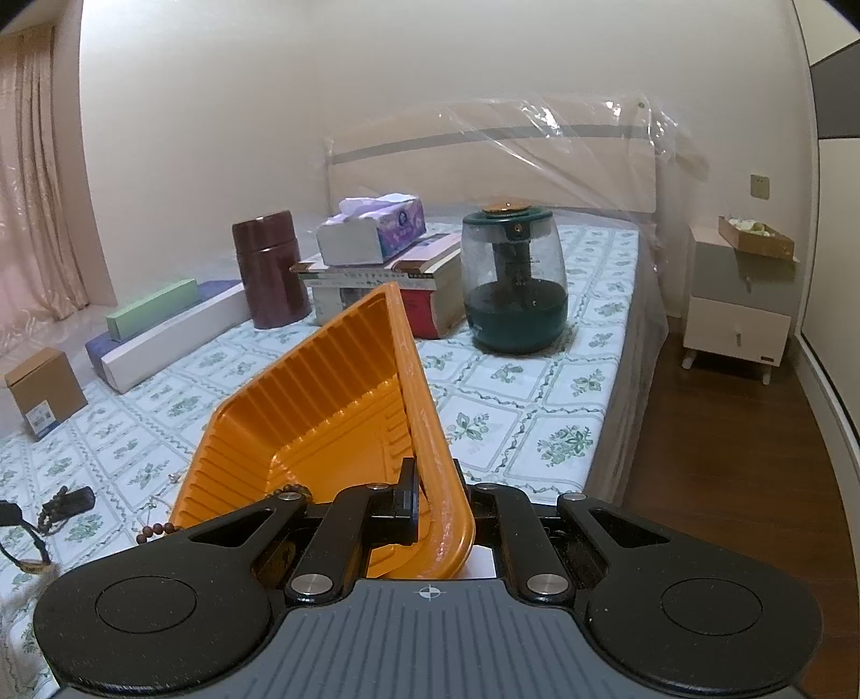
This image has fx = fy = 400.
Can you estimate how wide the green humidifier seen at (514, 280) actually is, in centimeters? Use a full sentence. The green humidifier seen at (514, 280) has a width of 12.0cm.
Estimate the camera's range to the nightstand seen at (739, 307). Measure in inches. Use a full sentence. The camera is separated from the nightstand seen at (739, 307) by 40.4in.
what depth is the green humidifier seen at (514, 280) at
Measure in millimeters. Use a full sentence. The camera sees the green humidifier seen at (514, 280) at a depth of 419mm.
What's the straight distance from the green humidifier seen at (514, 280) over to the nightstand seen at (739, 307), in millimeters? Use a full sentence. From the green humidifier seen at (514, 280) to the nightstand seen at (739, 307) it is 1123mm.
